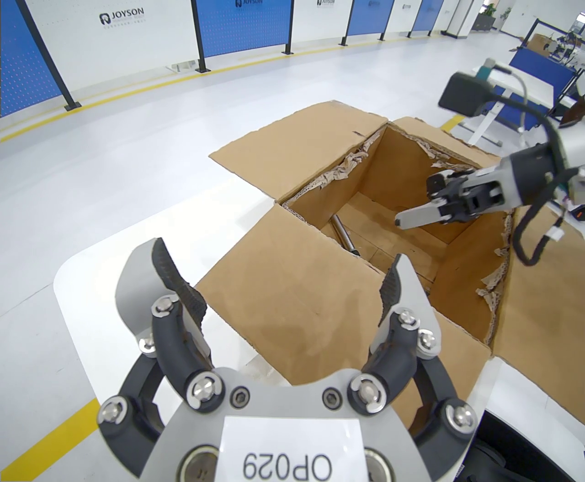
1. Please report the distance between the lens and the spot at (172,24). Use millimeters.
2040
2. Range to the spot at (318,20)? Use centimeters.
301.3
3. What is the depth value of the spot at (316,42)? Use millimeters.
3391
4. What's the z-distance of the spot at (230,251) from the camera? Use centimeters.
19.7
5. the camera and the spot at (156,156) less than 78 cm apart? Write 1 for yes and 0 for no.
0
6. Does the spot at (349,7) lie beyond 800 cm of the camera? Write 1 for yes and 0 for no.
0
